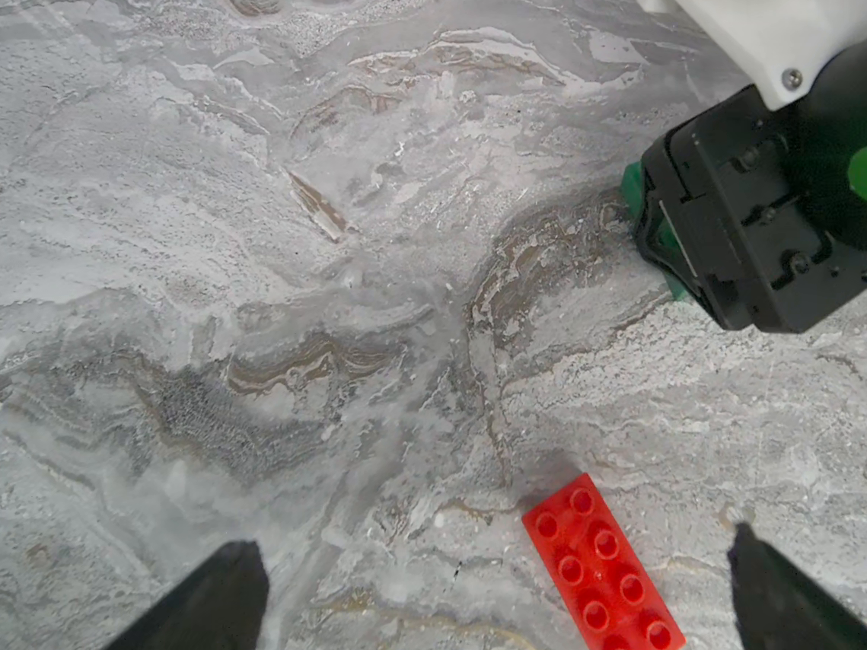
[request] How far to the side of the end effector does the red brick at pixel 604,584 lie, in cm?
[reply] That's 4.0 centimetres to the right.
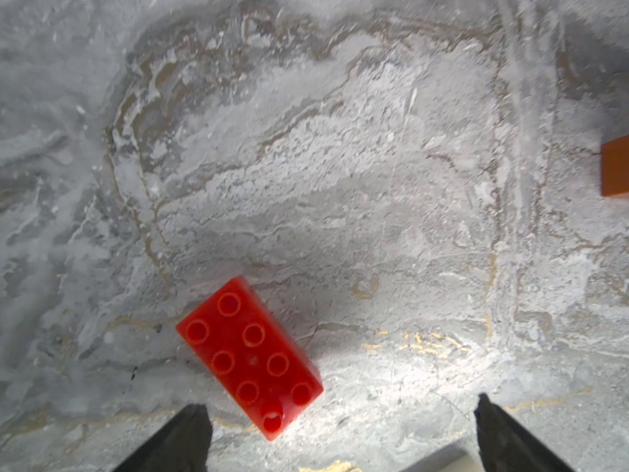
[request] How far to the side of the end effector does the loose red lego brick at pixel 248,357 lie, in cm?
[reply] That's 4.1 centimetres to the left.
